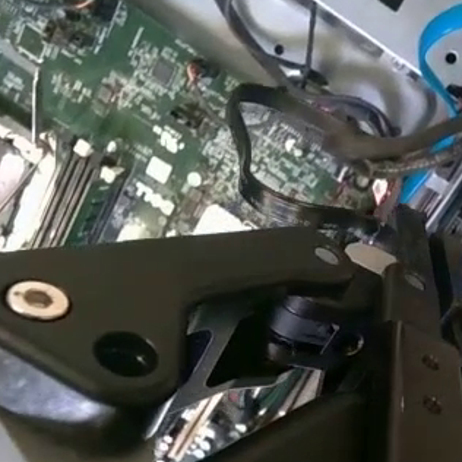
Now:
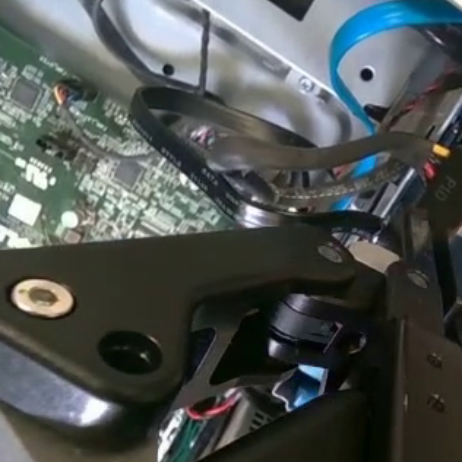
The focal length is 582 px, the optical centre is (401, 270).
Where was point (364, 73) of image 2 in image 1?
[449, 57]
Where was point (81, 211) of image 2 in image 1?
[203, 172]
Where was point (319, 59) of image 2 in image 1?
[409, 46]
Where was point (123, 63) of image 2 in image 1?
[243, 44]
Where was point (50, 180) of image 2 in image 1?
[179, 145]
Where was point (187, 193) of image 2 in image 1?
[291, 159]
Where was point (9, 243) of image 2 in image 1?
[145, 198]
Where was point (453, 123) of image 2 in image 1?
out of view
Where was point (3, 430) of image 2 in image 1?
on the gripper
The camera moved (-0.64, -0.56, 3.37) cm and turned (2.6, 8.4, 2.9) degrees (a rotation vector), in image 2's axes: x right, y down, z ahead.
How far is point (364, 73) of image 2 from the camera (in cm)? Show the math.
Same point in image 1: (449, 57)
Lens distortion: small
With the camera's turn undone = (449, 57) rotated by (-2.6, -8.4, -2.9) degrees = (353, 87)
Disparity in y = 87 - 73 = 14 px
Pixels from centre = 87 - 270 = -183 px
Depth = (focal length · move down - pixels from centre · move ahead) / disparity = (582 · (-0.56) - (-183) · 3.37) / 14 = (-325.92 - (-616.71)) / 14 = 290.79 / 14 = 20.8 cm
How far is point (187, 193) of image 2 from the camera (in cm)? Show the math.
Same point in image 1: (291, 159)
Lens distortion: small
With the camera's turn undone = (291, 159) rotated by (-2.6, -8.4, -2.9) degrees = (196, 190)
Disparity in x = 196 - 187 = 9 px, too small to triangulate
Estimated depth ≈ 30.1 cm
